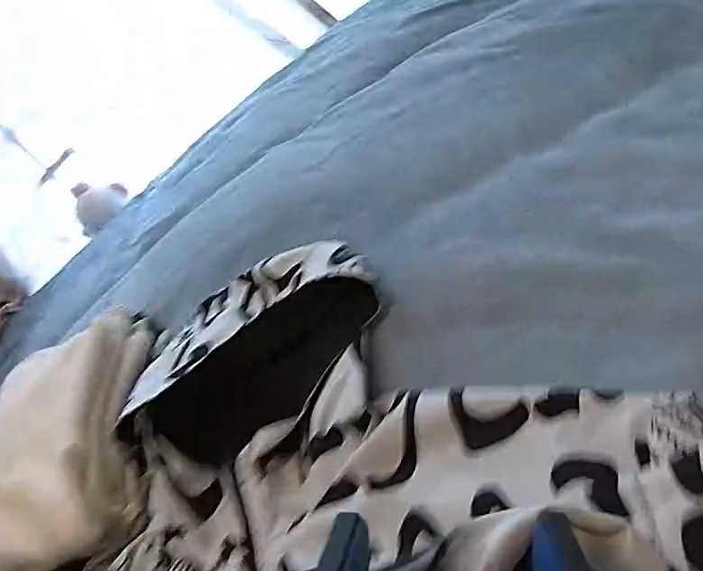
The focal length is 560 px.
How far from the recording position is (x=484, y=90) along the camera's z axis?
52.5 centimetres

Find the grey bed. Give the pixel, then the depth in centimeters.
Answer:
(630, 141), 36.4 centimeters

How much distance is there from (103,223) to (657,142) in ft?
4.243

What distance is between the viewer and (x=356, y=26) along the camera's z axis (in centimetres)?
91.8

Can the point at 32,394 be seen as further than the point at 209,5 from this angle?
No

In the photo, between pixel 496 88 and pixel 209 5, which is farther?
pixel 209 5

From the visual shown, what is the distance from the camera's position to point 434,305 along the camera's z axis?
387 millimetres

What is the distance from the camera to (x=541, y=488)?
0.250 metres

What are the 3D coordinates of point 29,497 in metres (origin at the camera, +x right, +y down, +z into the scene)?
(-0.360, 0.206, 0.497)

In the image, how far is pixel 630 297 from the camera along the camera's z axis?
29.4cm

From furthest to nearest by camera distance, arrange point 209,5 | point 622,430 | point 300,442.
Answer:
point 209,5, point 300,442, point 622,430

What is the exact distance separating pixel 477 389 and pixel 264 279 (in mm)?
252

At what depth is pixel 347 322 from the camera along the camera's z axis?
1.394 ft

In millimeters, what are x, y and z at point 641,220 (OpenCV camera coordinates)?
(182, -48, 319)

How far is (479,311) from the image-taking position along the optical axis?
35.7 centimetres

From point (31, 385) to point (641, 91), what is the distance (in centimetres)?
73.8

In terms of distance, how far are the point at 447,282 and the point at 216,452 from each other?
0.227 metres

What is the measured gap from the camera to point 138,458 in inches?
19.50
